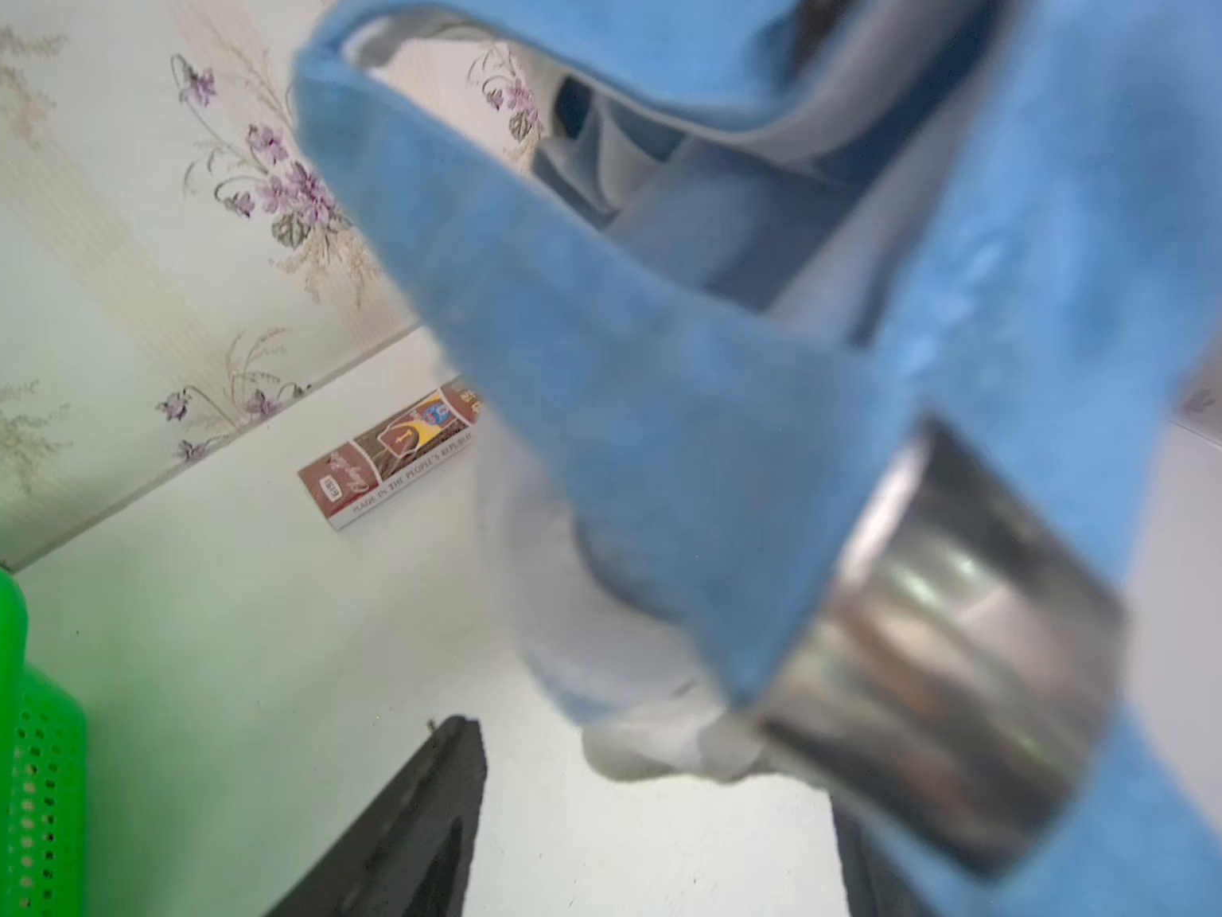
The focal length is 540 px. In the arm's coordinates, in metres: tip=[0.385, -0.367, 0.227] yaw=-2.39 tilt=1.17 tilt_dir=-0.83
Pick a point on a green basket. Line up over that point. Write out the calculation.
Green basket: at (24, 842)
Where the gripper would land: (649, 848)
Error right in the image: about -0.262 m
Error up in the image: about -0.001 m
Image right, in the arm's axes = (cos(yaw), sin(yaw)) = (cos(-2.39), sin(-2.39)) = (-0.731, -0.683)
Image up, in the arm's axes = (-sin(yaw), cos(yaw)) = (0.683, -0.731)
Move = error right * image right + error up * image up = -0.262 * (-0.731, -0.683) + (-0.001) * (0.683, -0.731) = (0.191, 0.180) m
Goal = tip + move = (0.385, -0.367) + (0.191, 0.180) = (0.576, -0.187) m
Length of the move = sqrt(0.191^2 + 0.180^2) = 0.262 m
Lined up before moving (within 0.02 m)? 0.262 >= 0.02, so no
